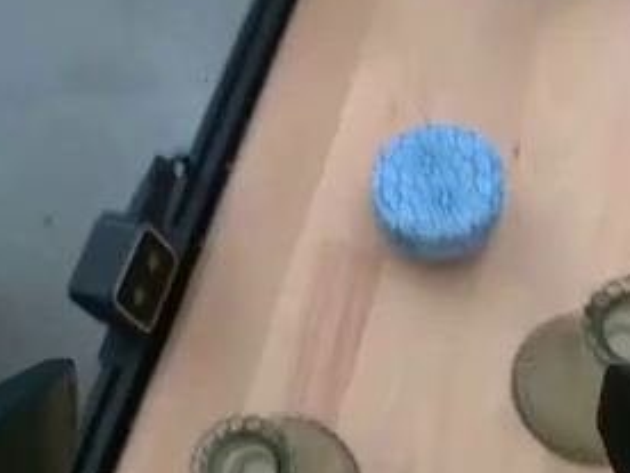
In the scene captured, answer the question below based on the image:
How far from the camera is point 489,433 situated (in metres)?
0.34

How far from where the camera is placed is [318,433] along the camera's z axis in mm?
339

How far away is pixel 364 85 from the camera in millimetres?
424

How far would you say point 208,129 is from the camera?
42.0 centimetres

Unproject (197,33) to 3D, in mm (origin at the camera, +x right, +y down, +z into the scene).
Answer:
(-252, -430, 1586)

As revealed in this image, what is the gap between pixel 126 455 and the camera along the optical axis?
35.5 centimetres

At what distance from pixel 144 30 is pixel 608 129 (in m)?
1.39

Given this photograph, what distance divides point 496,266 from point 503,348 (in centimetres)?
4.2

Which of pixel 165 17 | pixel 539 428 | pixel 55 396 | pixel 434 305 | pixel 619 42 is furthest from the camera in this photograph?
pixel 165 17

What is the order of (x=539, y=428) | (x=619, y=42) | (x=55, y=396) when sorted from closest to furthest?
(x=55, y=396) < (x=539, y=428) < (x=619, y=42)

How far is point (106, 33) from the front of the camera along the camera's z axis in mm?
1625

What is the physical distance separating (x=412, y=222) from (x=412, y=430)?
9.5 cm

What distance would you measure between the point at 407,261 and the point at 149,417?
150mm

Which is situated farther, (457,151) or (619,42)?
(619,42)

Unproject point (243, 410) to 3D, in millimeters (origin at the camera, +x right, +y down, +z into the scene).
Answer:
(-35, 84, 355)

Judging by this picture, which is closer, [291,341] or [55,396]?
[55,396]

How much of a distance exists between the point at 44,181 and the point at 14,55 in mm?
352

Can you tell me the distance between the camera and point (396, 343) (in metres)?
0.36

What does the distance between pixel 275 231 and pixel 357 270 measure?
5.0cm

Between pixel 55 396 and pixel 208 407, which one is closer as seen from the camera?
pixel 55 396

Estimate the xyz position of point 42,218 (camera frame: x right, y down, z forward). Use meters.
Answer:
(-0.543, -0.036, 1.448)

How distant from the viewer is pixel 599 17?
419mm

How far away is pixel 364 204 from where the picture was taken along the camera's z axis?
393mm
